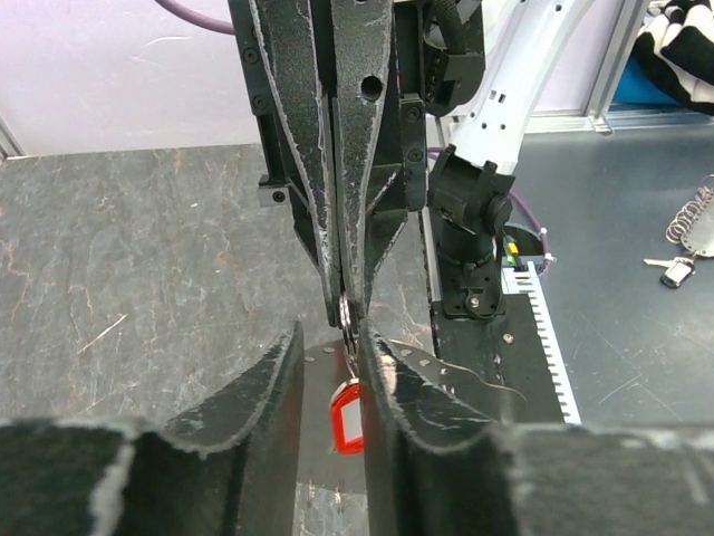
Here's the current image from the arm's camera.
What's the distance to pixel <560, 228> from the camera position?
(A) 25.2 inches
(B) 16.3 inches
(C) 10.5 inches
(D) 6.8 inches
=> A
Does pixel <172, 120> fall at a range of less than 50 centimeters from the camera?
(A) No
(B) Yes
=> A
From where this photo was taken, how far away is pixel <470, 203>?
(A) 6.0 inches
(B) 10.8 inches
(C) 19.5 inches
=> C
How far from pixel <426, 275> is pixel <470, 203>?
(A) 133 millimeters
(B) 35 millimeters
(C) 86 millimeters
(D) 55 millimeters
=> A
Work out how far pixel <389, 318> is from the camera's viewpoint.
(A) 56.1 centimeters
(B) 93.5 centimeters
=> A
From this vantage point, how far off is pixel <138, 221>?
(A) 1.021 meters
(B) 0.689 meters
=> B
